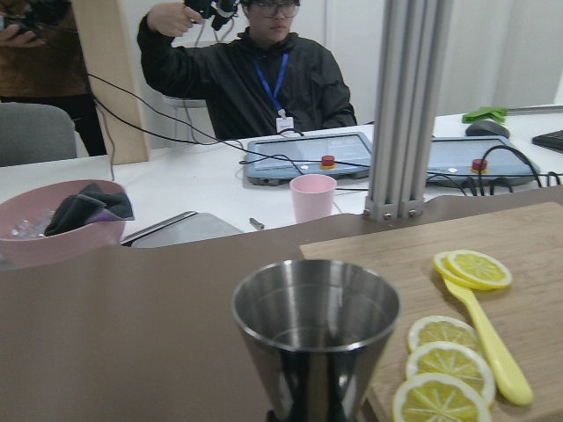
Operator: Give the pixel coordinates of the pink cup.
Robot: (312,195)
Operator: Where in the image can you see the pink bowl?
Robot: (75,247)
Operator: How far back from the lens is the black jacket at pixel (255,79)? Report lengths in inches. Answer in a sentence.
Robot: The image puts the black jacket at pixel (255,79) at a depth of 53.2 inches.
